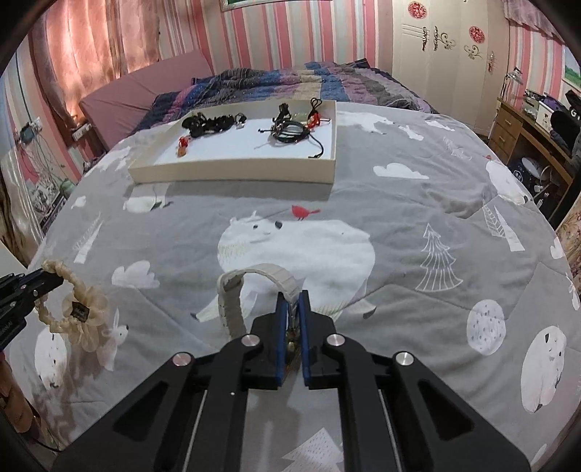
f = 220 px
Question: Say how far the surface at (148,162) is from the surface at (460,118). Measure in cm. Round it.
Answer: Around 301 centimetres, point to point.

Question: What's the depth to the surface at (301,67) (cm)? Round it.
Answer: I'd say 201 centimetres.

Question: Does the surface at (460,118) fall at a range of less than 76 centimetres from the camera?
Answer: No.

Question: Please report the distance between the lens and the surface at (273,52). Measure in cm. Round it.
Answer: About 207 centimetres from the camera.

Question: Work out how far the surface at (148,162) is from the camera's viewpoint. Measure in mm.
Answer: I'd say 329 millimetres.

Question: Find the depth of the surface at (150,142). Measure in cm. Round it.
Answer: Roughly 42 centimetres from the viewpoint.

